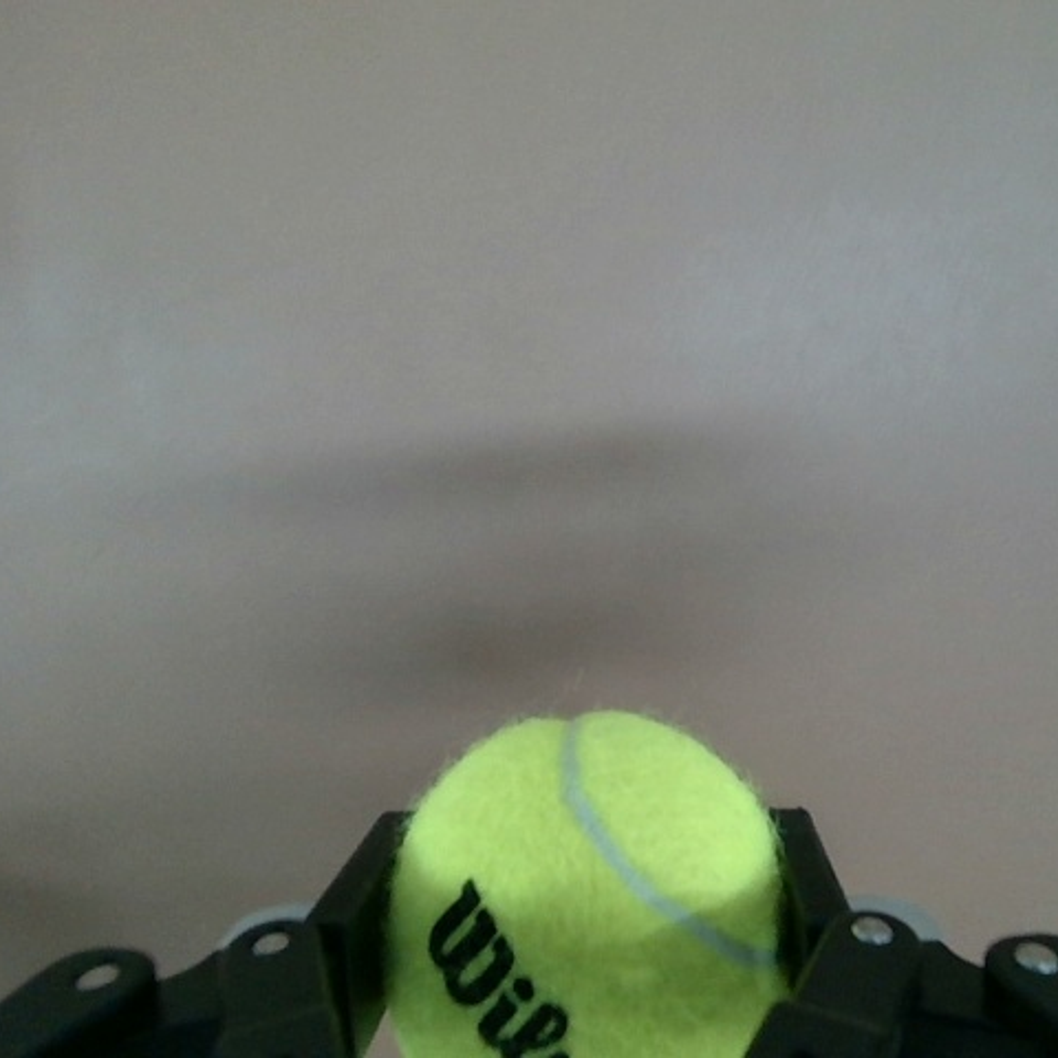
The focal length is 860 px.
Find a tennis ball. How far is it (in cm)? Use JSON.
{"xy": [585, 880], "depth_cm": 11.1}
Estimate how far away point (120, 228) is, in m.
0.446
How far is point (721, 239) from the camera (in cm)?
42.6
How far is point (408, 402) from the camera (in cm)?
45.2
